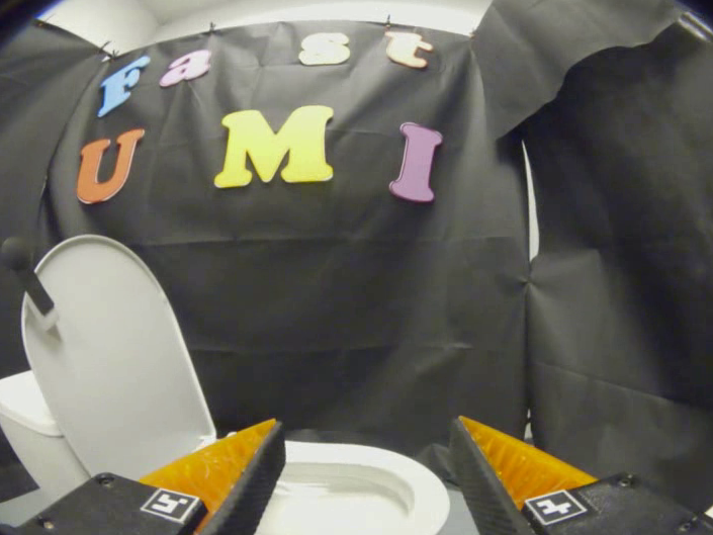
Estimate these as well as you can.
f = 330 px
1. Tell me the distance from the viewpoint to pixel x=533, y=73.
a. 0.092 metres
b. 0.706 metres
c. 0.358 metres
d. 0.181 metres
b
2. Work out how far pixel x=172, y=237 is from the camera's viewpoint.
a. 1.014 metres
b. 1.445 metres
a
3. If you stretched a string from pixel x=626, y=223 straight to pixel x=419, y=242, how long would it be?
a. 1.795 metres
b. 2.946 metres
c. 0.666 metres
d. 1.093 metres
c
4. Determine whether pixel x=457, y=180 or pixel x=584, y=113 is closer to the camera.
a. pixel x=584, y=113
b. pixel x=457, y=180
a
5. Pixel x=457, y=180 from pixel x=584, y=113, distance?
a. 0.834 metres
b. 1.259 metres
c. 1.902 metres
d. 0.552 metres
d
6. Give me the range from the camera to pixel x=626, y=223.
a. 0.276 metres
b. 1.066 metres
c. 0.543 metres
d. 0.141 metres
c
